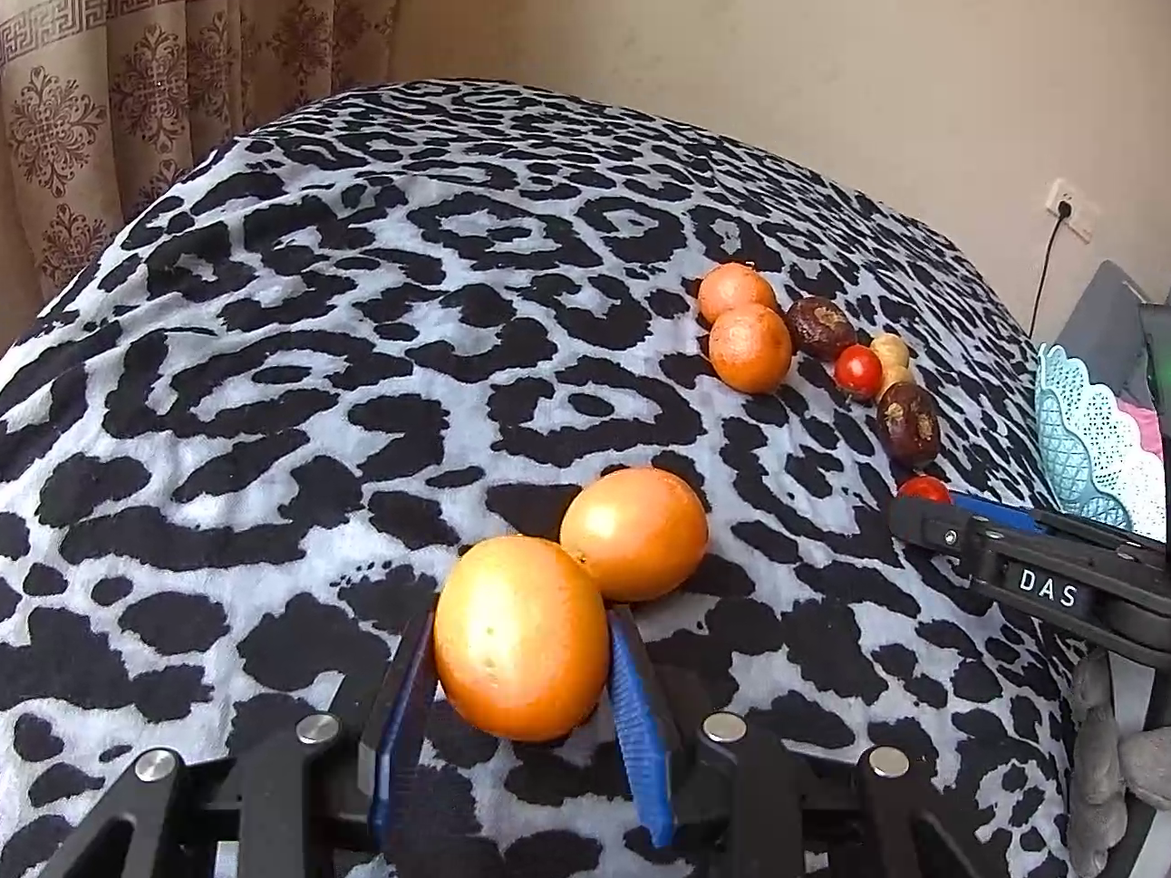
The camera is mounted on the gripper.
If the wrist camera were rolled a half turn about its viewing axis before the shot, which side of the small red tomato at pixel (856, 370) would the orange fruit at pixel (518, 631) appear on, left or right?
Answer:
right
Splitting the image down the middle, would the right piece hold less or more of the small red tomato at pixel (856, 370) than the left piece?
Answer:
more
